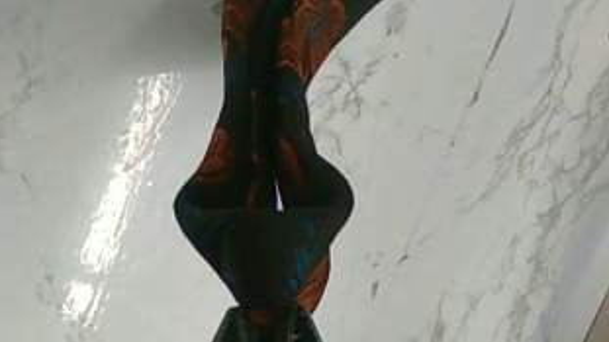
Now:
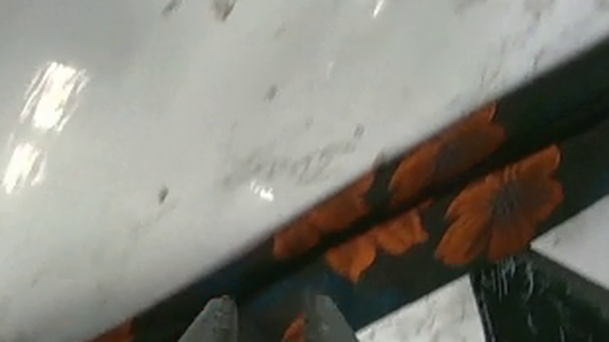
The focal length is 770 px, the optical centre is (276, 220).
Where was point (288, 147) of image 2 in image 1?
out of view
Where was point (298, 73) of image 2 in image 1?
out of view
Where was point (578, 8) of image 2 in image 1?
out of view
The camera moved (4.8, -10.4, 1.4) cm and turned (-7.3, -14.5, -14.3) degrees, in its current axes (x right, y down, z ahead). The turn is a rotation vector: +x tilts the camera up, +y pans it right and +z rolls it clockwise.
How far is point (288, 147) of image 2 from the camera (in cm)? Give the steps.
In image 1: out of view, so can't triangulate
Depth by eye: about 20.4 cm
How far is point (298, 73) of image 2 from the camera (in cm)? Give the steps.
In image 1: out of view, so can't triangulate
Depth by eye: about 19.1 cm
